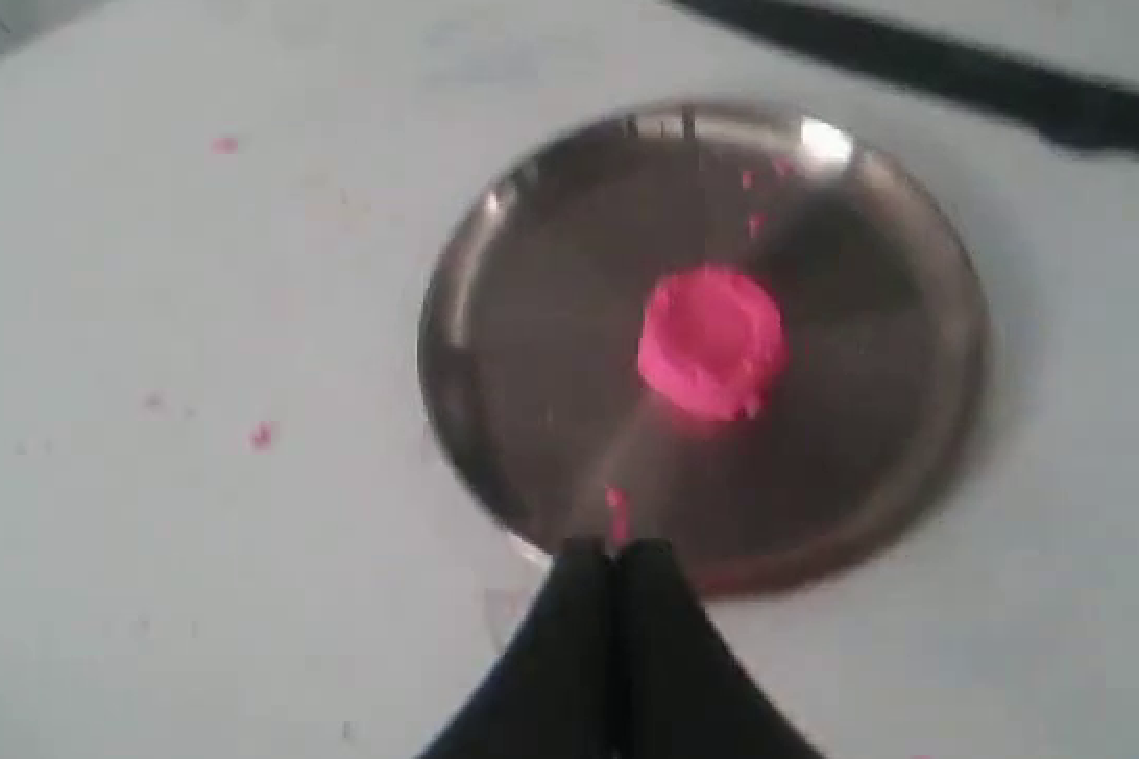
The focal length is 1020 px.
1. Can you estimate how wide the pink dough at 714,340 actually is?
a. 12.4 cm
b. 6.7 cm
b
